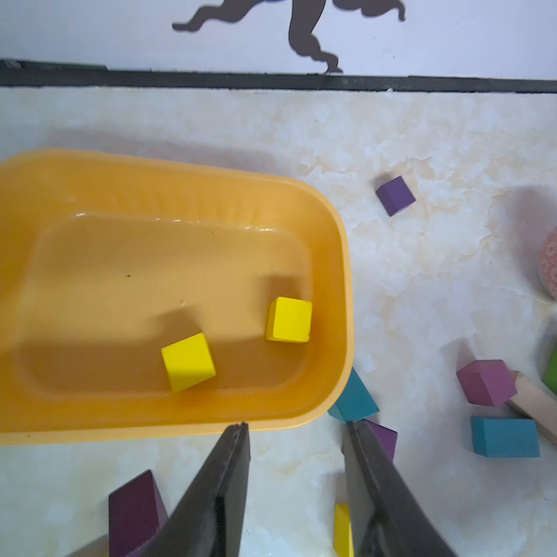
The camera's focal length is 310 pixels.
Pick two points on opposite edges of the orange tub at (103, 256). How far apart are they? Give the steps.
Real size ≈ 16.4 cm
Opposite edges: (124, 156), (136, 437)
Size in the image = √((136 − 124)² + (437 − 156)²) = 281 px
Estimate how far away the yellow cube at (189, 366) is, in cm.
20.7
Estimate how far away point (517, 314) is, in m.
0.341
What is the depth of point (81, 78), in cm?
30.4
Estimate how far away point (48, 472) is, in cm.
20.8
